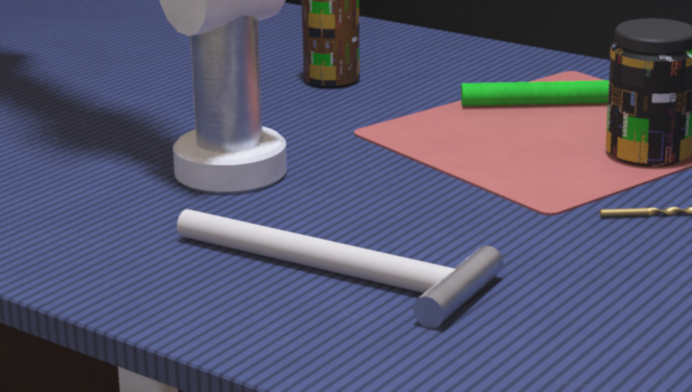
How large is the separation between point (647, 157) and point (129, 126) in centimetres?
55.3

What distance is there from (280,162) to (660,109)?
37.1 centimetres

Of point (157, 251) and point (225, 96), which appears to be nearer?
point (157, 251)

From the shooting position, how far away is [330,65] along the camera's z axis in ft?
5.687

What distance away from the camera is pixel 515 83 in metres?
1.663

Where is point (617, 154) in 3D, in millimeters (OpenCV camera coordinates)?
(269, -41, 1501)

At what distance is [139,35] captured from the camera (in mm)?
1967

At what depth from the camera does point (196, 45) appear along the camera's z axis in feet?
4.693

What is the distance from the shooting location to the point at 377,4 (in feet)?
7.327

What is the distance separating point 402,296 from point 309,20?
568 millimetres

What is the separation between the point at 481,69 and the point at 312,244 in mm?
593

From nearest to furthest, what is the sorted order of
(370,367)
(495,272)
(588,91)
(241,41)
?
(370,367) < (495,272) < (241,41) < (588,91)

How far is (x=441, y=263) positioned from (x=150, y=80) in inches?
24.15

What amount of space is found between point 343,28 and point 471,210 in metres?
0.394

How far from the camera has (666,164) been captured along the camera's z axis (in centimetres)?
148.9

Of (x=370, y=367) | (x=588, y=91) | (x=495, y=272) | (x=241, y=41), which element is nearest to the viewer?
(x=370, y=367)

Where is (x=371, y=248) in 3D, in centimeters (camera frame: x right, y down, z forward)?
(2.3, 4.6, 132.8)

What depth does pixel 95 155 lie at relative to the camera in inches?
61.28

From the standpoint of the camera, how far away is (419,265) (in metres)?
1.235

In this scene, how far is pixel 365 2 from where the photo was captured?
2.246 metres

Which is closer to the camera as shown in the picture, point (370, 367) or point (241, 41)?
point (370, 367)

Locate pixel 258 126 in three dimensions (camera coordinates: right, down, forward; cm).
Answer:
(-8.5, -6.7, 146.8)

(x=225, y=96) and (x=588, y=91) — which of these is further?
(x=588, y=91)
